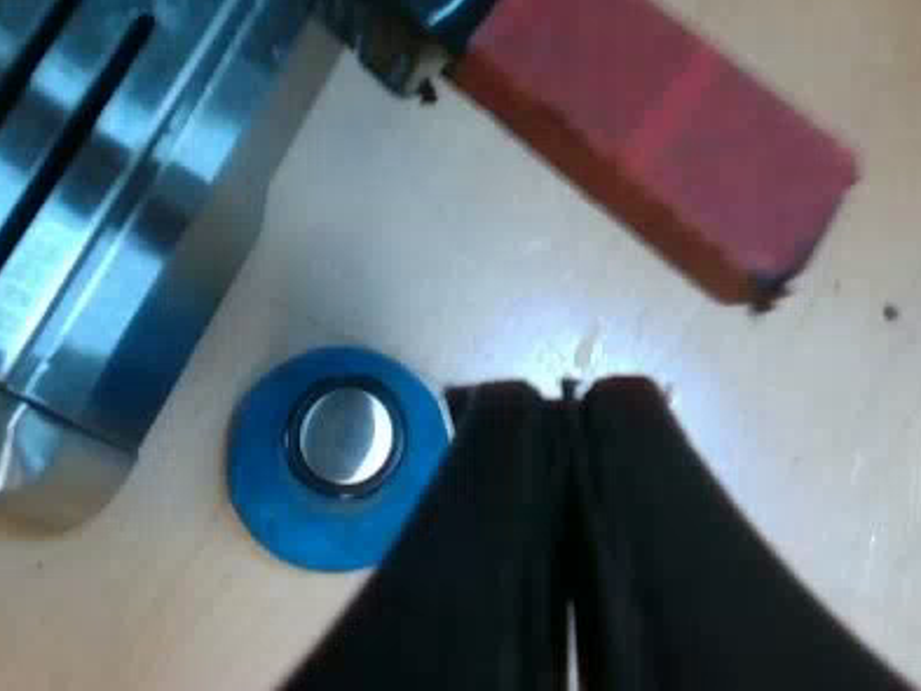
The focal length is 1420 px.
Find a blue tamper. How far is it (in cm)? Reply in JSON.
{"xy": [338, 453], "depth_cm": 26.9}
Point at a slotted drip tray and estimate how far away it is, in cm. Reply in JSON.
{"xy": [22, 106], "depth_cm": 28.9}
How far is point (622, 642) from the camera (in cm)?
8.2
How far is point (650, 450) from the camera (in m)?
0.10
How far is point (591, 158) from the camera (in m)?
0.16
